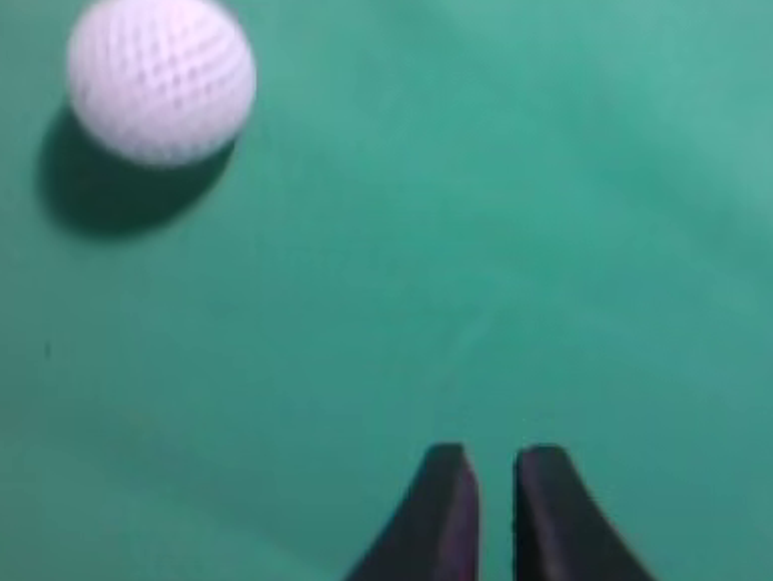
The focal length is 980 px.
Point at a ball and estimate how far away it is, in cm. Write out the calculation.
Position in the image: (159, 51)
Endpoints: (67, 74), (255, 74)
Size in the image = 255 - 67 = 188 px
Actual size ≈ 3.8 cm
Depth = focal length · actual size / size in the image = 980 · 3.8 / 188 = 19.8 cm
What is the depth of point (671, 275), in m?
0.23
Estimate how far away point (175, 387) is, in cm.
23.5
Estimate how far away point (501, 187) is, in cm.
23.4
